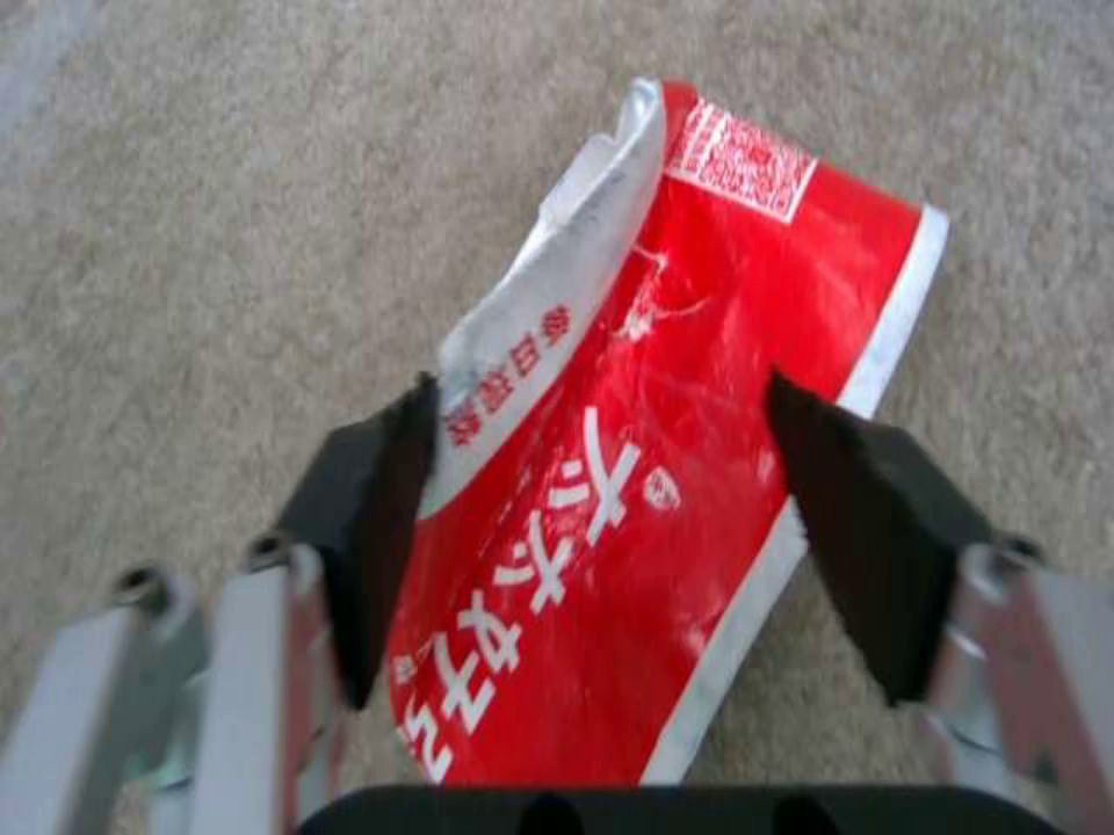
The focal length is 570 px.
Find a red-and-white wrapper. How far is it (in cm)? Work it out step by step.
Location: (609, 543)
Endpoints: (440, 373), (802, 553)
Size in pixels = √((802 − 440)² + (553 − 373)²) = 404 px
Actual size ≈ 8.9 cm
Depth = focal length × actual size / size in pixels = 570 × 8.9 / 404 = 12.6 cm
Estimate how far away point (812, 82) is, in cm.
17.5
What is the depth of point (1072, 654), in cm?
6.5
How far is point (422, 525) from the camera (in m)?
0.135
